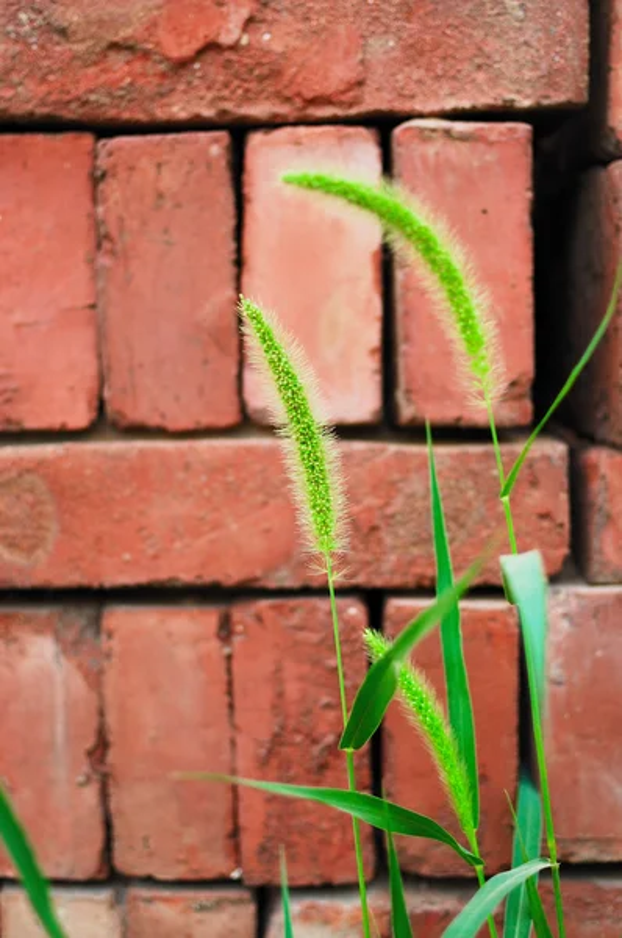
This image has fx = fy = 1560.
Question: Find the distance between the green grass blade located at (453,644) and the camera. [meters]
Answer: Estimated at 0.47 m.

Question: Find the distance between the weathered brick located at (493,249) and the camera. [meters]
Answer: Estimated at 0.62 m.

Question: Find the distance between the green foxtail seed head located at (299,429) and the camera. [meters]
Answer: Estimated at 0.45 m.

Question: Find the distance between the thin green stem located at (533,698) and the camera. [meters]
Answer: Estimated at 0.45 m.

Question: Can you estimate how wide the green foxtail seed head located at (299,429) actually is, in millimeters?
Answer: I'd put it at 12 mm.

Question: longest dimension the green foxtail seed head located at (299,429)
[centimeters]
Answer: It's 8 cm long.

